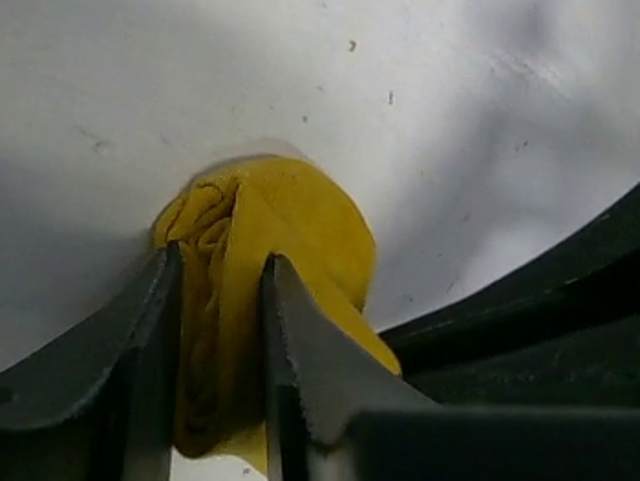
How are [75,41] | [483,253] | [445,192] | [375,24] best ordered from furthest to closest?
[483,253] → [445,192] → [375,24] → [75,41]

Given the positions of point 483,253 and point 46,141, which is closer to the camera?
point 46,141

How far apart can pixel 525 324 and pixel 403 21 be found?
8.6 cm

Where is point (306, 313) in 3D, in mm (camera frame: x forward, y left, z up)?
(108, 2, -11)

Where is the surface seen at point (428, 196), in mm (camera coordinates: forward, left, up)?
(238, -35, 15)

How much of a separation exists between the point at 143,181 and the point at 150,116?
1.4cm

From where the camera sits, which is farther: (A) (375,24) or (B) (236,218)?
(A) (375,24)

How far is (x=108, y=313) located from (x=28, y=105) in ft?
0.14

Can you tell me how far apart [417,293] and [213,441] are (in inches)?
5.37

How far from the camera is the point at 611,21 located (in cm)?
30.2

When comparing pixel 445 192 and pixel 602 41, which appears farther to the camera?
pixel 602 41

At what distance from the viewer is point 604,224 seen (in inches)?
7.47

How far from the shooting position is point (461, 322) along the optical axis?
0.19 metres

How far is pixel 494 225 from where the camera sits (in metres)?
0.29

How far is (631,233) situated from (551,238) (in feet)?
0.52

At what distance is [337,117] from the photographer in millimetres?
187

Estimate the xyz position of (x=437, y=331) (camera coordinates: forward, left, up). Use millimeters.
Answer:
(189, -30, -23)

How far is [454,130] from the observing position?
0.23m

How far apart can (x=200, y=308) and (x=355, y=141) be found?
77 millimetres

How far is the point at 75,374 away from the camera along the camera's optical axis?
0.08 m

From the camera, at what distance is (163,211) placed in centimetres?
15.3

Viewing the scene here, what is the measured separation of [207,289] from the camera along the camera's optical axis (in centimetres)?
14.4

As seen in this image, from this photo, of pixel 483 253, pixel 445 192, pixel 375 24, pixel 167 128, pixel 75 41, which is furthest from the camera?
pixel 483 253
